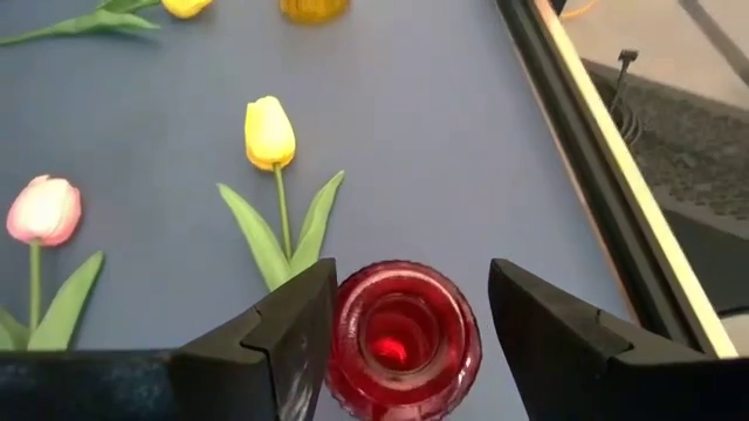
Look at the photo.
Which object has less sideways clearance from the picture's left border, the tulip stem @ [276, 167] or the green stem @ [35, 291]?
1) the green stem
2) the tulip stem
1
If the green stem @ [35, 291] were pushed directly away from the tulip stem @ [276, 167], would it move to the right or left in the image?
1) left
2) right
1
Suppose the picture is drawn on a screen starting at its top row. Which shows up first, the green leaf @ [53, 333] or the tulip stem @ [276, 167]?
1) the green leaf
2) the tulip stem
2
